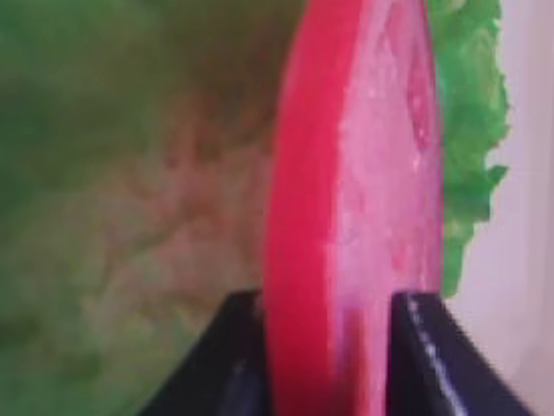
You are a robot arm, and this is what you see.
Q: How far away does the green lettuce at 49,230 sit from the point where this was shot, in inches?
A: 5.5 inches.
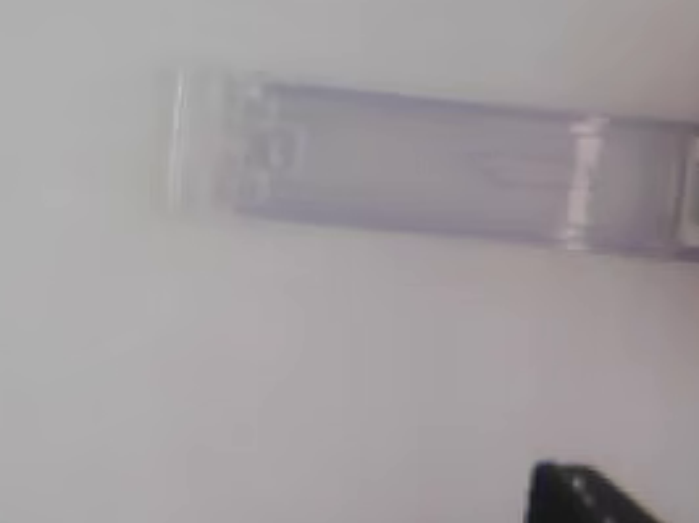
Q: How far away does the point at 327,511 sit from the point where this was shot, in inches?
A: 13.1 inches.
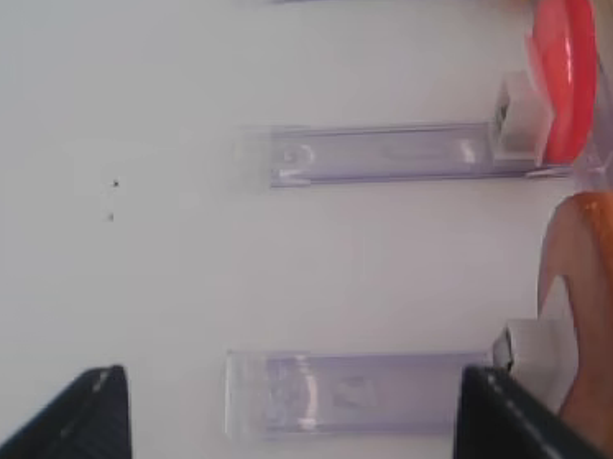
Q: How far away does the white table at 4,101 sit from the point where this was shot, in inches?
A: 17.1 inches.
